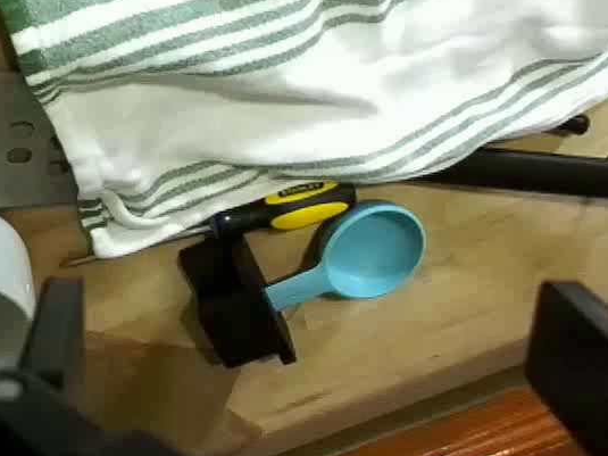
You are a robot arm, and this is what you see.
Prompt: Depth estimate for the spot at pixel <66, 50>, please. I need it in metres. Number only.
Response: 0.418

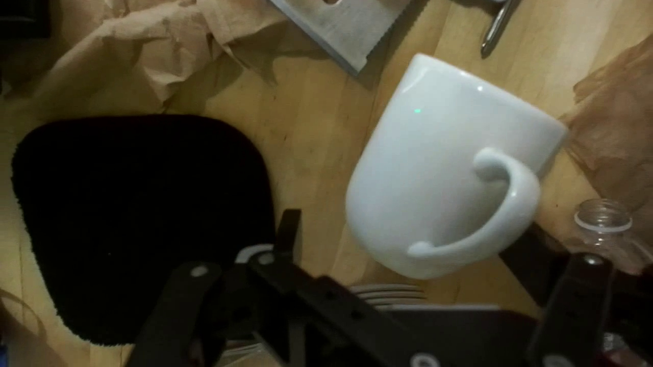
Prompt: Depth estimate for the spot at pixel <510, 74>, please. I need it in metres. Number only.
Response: 0.223

